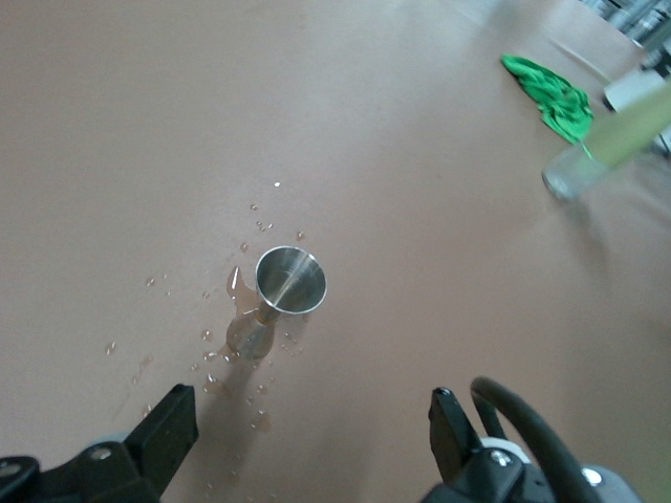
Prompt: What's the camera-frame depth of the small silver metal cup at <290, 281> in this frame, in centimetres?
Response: 27.6 cm

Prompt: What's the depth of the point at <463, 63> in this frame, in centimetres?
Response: 79.8 cm

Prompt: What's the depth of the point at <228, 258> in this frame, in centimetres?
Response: 37.9 cm

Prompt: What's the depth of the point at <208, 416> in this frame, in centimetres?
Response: 30.6 cm

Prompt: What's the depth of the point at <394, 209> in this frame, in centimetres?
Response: 50.5 cm

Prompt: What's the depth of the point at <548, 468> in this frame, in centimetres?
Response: 9.9 cm

